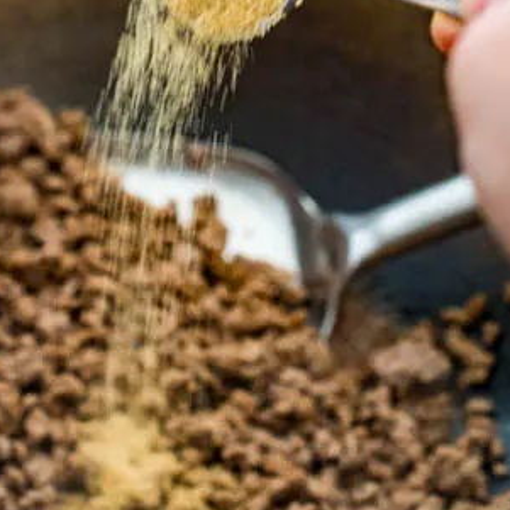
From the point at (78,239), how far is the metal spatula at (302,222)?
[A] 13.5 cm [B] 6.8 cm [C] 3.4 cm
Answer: [B] 6.8 cm
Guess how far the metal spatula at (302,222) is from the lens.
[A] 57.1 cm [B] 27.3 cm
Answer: [A] 57.1 cm
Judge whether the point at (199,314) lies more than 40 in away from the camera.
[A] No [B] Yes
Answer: [A] No
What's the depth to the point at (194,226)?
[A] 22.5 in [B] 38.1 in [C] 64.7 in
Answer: [A] 22.5 in
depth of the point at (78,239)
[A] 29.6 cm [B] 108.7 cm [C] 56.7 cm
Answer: [C] 56.7 cm
